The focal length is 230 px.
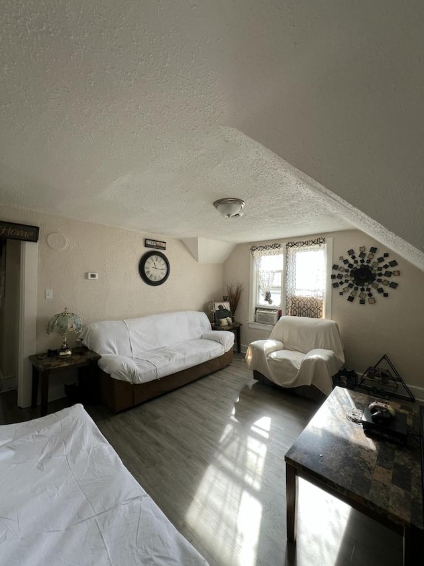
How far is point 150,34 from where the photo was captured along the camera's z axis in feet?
2.40

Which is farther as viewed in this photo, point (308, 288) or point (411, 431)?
point (308, 288)

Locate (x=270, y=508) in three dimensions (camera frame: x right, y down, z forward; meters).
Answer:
(0.37, 1.44, 1.45)

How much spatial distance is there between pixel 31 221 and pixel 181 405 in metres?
2.71

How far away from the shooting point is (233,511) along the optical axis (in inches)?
56.4

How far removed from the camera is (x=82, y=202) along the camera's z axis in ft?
7.47

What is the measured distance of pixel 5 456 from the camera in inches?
42.5

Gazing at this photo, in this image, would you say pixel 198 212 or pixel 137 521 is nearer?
pixel 137 521

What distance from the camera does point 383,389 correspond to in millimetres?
2895

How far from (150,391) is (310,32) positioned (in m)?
3.04

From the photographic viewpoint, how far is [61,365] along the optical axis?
2326 mm

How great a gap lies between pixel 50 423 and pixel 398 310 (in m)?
3.83

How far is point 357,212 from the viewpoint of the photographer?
118 centimetres

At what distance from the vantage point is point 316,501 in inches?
59.9

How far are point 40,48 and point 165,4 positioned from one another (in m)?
0.49

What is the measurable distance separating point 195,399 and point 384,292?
288 cm

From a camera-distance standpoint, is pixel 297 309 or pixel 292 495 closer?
pixel 292 495

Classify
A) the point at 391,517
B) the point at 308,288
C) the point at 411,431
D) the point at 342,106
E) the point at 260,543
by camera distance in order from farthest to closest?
the point at 308,288 → the point at 411,431 → the point at 260,543 → the point at 391,517 → the point at 342,106

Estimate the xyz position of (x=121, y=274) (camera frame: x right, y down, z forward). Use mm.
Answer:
(-1354, -129, 3402)

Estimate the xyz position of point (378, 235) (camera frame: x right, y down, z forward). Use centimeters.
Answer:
(125, -35, 171)

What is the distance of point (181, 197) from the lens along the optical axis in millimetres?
2164

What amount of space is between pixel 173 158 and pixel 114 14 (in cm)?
81

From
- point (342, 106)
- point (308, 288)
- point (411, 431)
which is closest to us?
point (342, 106)
